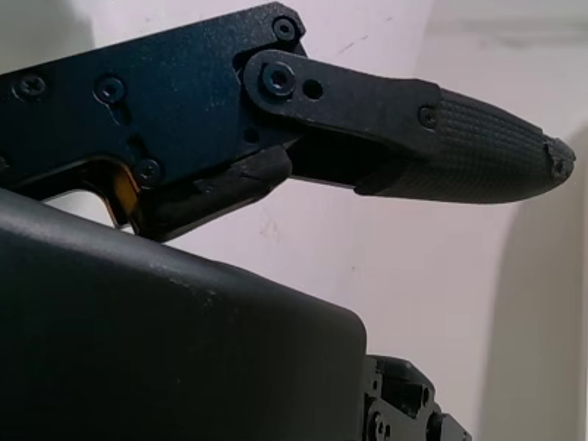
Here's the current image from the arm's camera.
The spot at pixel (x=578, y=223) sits 84.8 cm from the camera.
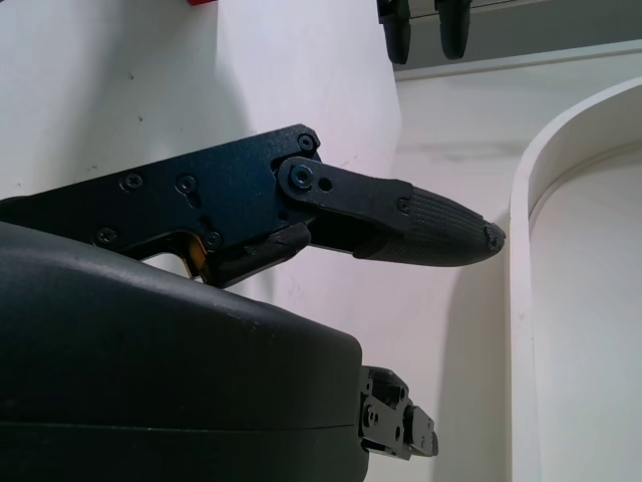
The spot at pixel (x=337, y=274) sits 61.2 cm from the camera.
